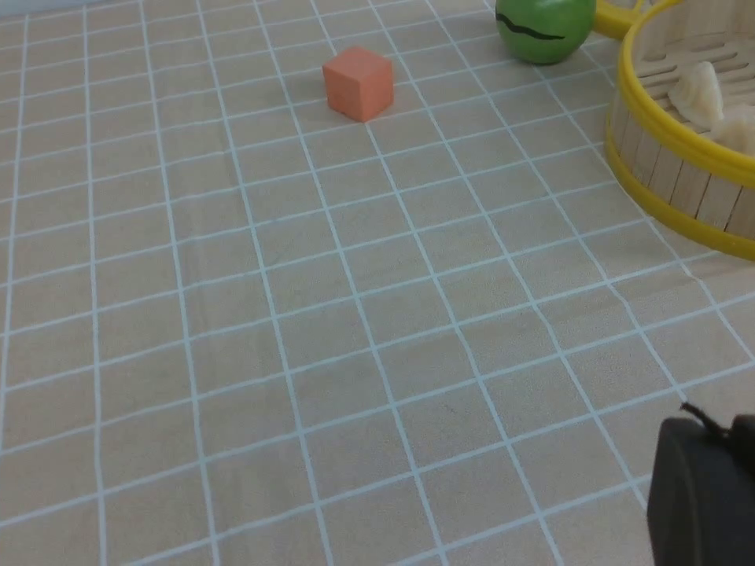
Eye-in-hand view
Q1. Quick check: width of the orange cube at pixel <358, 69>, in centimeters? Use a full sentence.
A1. A grasp on the orange cube at pixel <358, 69> requires a jaw opening of about 4.8 cm.

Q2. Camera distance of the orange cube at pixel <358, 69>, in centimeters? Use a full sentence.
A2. The orange cube at pixel <358, 69> has a depth from the camera of 49.9 cm.

